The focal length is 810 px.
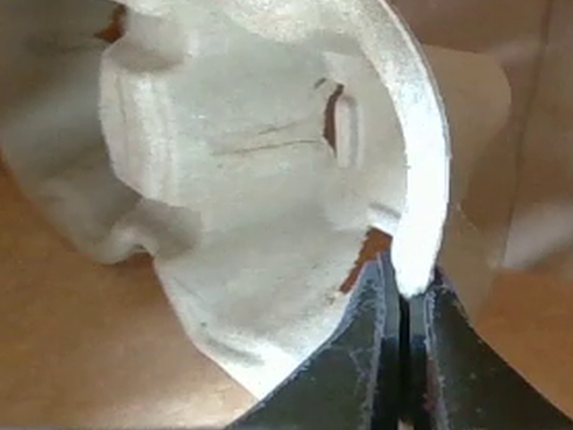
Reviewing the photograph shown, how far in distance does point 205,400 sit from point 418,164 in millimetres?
118

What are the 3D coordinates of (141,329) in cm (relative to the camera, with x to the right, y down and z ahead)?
(-4.0, 3.3, 24.4)

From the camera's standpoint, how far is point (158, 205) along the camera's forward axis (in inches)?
8.92

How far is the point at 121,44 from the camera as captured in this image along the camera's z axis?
203 millimetres

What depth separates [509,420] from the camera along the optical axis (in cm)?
7.9

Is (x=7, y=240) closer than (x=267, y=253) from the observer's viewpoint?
No

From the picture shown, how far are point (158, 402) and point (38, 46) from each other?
12.2 centimetres

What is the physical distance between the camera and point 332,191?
20.3cm

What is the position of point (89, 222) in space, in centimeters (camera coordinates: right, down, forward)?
(-6.0, 0.2, 26.8)

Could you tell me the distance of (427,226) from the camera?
122mm

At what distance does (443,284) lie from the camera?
12.9cm

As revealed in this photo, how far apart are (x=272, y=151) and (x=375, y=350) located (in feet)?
0.367

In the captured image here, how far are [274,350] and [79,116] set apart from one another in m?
0.129

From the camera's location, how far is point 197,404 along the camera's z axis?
0.705 ft

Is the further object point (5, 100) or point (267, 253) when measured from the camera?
point (5, 100)

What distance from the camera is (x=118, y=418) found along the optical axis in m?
0.210

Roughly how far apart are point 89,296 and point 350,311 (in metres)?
0.152

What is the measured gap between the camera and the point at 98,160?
274 millimetres

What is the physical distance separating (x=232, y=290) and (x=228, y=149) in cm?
3.5

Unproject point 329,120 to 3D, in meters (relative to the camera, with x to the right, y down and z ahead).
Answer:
(0.011, -0.024, 0.203)
